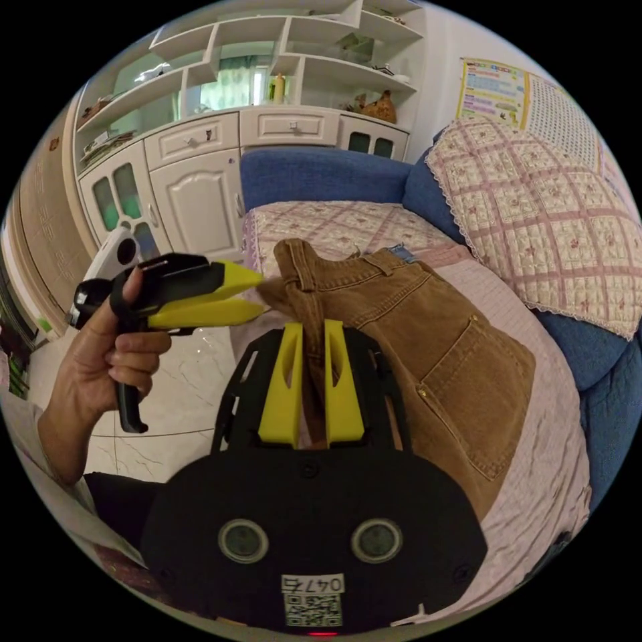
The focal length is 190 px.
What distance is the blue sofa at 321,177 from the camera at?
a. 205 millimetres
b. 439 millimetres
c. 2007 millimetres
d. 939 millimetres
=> d
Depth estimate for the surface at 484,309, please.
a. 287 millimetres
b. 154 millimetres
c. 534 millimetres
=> c
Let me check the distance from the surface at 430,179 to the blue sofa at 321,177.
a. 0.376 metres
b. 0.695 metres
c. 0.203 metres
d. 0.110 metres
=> b
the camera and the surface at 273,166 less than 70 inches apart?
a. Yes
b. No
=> a
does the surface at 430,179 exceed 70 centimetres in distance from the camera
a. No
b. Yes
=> b
